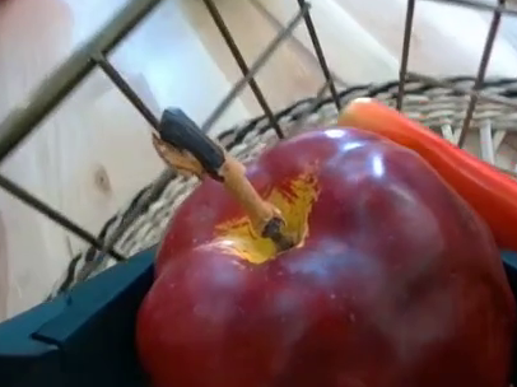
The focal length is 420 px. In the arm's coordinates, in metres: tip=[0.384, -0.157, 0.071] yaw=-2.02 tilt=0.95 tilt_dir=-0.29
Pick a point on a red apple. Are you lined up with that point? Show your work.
Red apple: pixel (322, 298)
Where the gripper would land if lowered vertically: (335, 265)
Gap right in the image ≈ 0.002 m
Gap up in the image ≈ -0.023 m
Image right, in the arm's axes = (cos(yaw), sin(yaw)) = (cos(-2.02), sin(-2.02)) = (-0.434, -0.901)
Image up, in the arm's axes = (-sin(yaw), cos(yaw)) = (0.901, -0.434)
Move = gap right × image right + gap up × image up = 0.002 × (-0.434, -0.901) + (-0.023) × (0.901, -0.434) = (-0.022, 0.008) m
New position = tip + move = (0.384, -0.157) + (-0.022, 0.008) = (0.362, -0.149) m
Distance to move = √((-0.022)² + 0.008²) = 0.023 m
Lined up (within 0.02 m)? 0.023 ≥ 0.02, so no
